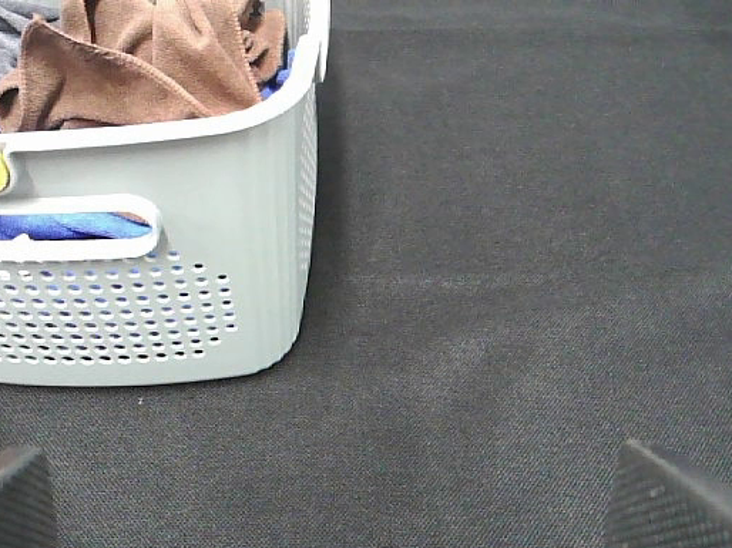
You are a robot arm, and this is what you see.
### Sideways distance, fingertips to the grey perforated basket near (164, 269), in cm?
Estimate: 8 cm left.

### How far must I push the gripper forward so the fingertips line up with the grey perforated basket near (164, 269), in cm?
21 cm in the pointing direction.

